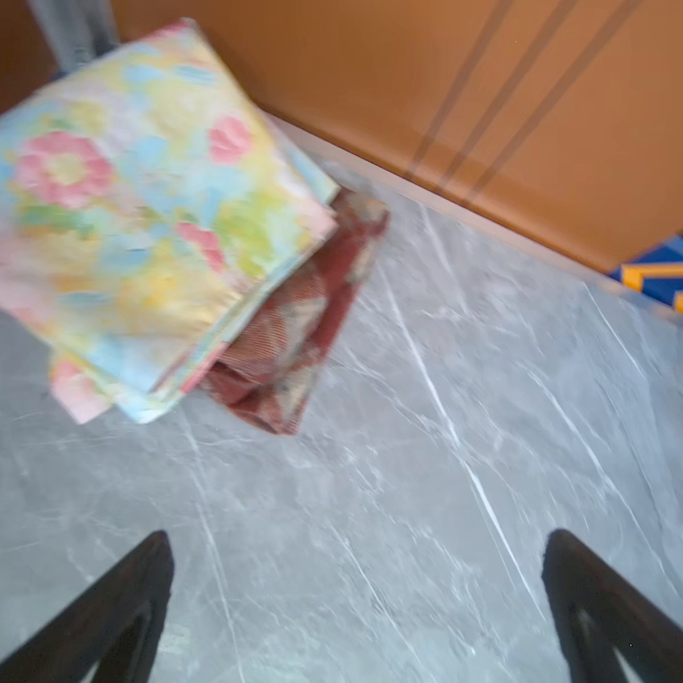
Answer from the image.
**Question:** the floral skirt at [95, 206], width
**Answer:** Something like 19.9 centimetres.

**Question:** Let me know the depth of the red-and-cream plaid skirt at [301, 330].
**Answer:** Roughly 28.4 centimetres.

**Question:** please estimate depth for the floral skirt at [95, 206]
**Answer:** Its depth is about 23.9 centimetres.

